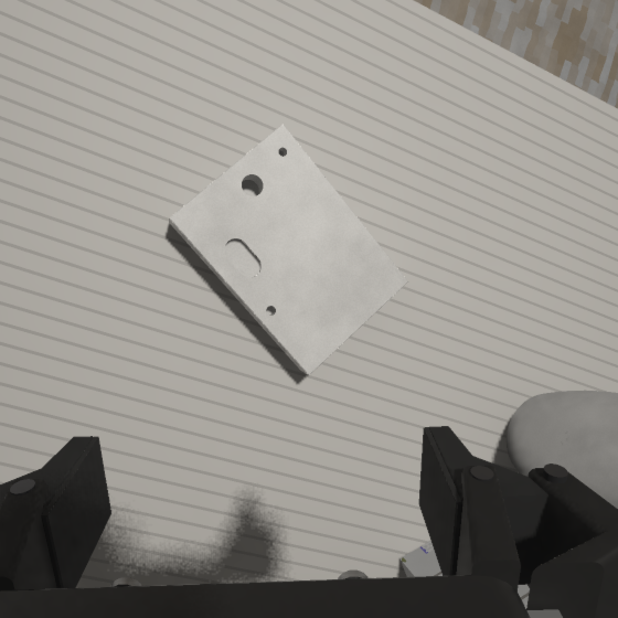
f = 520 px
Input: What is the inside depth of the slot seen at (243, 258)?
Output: 4 millimetres
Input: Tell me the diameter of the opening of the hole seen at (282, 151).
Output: 5 millimetres
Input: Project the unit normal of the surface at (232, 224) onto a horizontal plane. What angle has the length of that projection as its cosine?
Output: 90 degrees
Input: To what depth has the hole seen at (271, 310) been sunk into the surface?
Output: 8 millimetres
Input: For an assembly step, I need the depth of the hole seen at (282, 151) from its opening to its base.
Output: 7 millimetres
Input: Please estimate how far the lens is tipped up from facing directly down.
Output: 15 degrees
